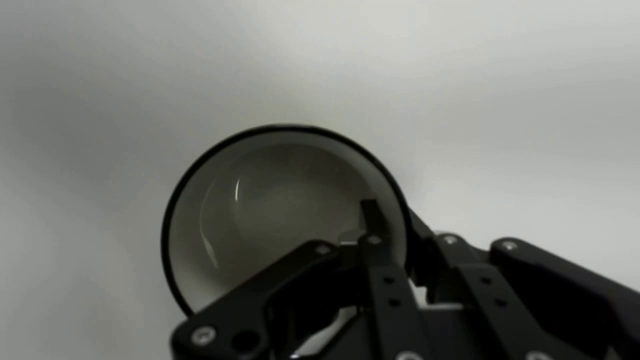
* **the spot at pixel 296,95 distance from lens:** 204 mm
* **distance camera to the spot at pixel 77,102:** 202 mm
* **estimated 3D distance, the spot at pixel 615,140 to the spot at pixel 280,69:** 196 mm
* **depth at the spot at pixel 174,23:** 196 mm
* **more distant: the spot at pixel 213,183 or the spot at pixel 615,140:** the spot at pixel 615,140
